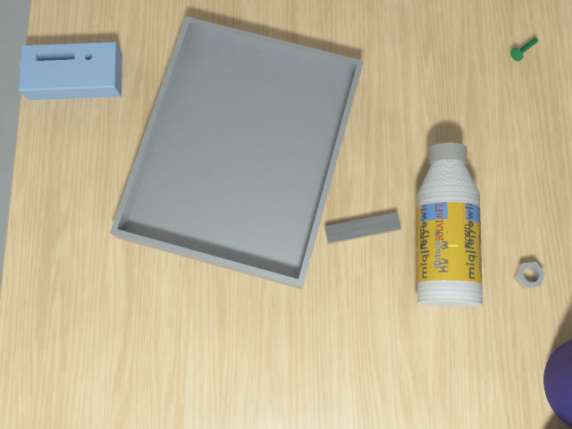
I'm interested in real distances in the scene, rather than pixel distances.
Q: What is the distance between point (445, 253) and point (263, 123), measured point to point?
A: Roughly 0.19 metres.
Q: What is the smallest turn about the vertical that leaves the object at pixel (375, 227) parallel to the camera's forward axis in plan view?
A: Roughly 80 degrees.
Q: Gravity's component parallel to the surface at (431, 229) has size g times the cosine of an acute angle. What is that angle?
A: Roughly 43 degrees.
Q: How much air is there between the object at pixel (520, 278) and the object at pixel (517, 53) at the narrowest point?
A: Roughly 0.18 metres.
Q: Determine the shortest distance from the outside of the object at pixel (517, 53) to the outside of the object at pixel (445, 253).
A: Roughly 0.11 metres.
